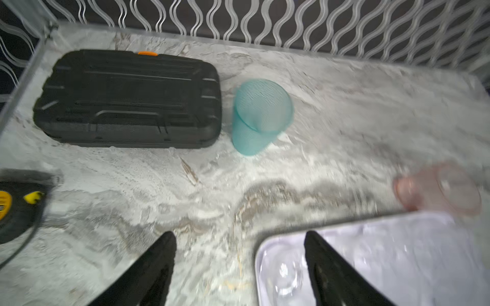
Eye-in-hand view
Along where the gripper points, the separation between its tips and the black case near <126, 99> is 0.18 meters.
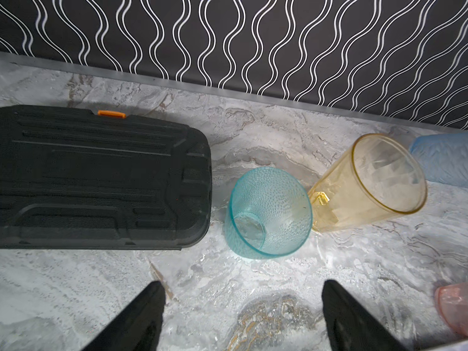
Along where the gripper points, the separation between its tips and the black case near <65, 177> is 0.12 meters.
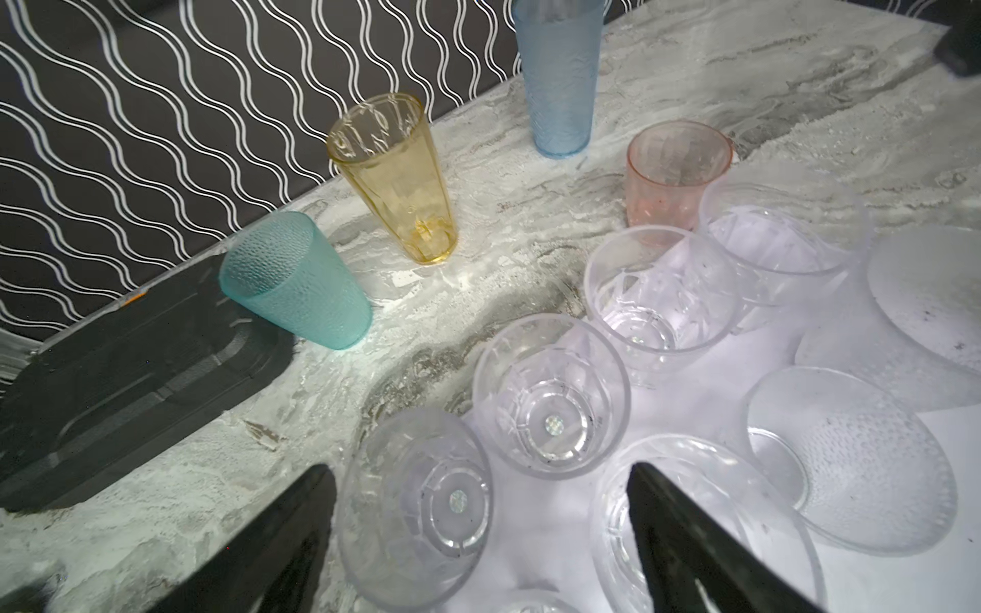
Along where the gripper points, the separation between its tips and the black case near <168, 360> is 0.17 meters.
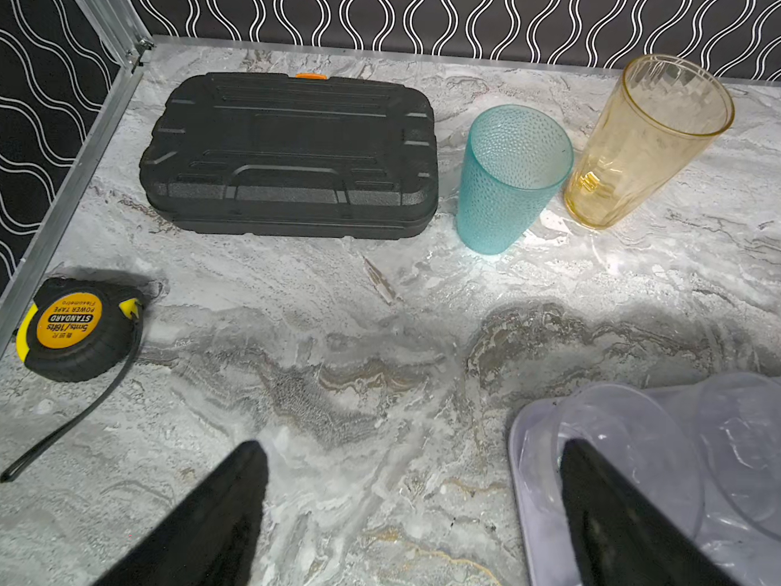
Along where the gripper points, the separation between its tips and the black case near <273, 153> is 0.26 meters.
